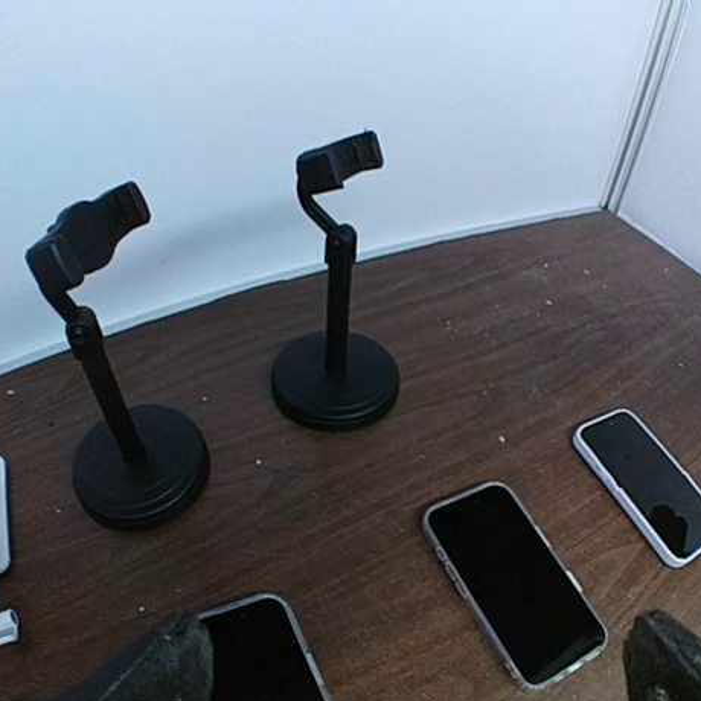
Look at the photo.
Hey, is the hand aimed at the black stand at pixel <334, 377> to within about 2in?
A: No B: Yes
A

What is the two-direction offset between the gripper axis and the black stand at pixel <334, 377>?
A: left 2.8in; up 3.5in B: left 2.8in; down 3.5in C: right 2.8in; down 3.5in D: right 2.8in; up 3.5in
B

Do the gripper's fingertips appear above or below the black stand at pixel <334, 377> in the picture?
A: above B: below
B

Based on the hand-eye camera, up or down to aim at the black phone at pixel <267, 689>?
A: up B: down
B

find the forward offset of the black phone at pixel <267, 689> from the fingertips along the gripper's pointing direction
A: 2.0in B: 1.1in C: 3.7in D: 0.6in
C

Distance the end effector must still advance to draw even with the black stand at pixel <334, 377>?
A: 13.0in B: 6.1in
A

